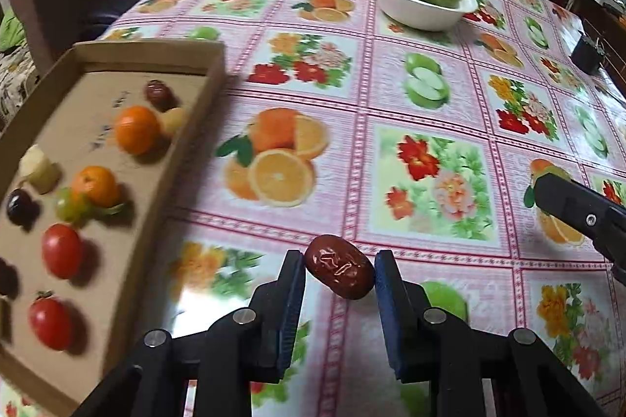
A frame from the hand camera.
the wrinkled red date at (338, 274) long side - 3 centimetres
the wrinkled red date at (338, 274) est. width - 2 centimetres
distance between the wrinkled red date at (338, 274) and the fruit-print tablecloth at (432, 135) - 17 centimetres
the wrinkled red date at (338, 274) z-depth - 11 centimetres
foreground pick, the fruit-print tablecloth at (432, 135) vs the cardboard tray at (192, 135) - the cardboard tray
